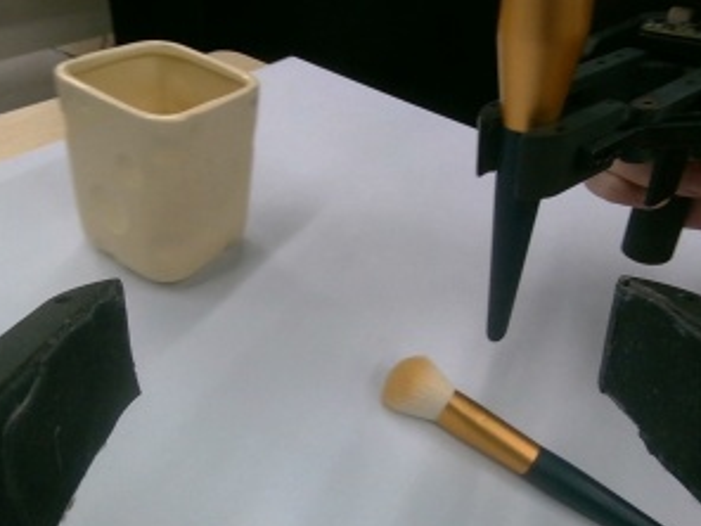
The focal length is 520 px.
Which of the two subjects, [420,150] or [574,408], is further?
[420,150]

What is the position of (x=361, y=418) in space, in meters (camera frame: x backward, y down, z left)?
(-0.258, 0.078, -0.005)

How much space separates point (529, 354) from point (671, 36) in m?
0.181

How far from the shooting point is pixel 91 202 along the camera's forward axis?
0.891ft

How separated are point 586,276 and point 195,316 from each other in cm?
28.4

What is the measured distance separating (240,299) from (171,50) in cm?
15.0

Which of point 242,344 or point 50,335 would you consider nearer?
point 50,335

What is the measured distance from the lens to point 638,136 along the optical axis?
0.176m

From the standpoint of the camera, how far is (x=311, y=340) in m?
0.290

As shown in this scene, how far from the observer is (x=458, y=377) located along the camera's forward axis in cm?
29.1

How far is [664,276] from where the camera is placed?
0.413 m

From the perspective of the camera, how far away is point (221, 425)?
0.780 feet

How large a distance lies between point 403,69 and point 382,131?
528mm

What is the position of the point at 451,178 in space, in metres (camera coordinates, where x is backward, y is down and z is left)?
(-0.464, -0.075, -0.088)

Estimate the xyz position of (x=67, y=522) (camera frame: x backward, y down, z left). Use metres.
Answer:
(-0.191, 0.102, 0.111)

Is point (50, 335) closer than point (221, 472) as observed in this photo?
Yes

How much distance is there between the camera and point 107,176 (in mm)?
252

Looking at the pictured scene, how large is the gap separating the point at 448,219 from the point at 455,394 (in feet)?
0.620

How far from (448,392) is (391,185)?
0.726ft

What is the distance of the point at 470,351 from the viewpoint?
0.309 meters

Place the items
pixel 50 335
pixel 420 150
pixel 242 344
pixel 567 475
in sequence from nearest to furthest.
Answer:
pixel 50 335, pixel 567 475, pixel 242 344, pixel 420 150

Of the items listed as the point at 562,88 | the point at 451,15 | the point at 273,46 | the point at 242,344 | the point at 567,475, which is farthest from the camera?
the point at 273,46

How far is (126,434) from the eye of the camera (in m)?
0.223
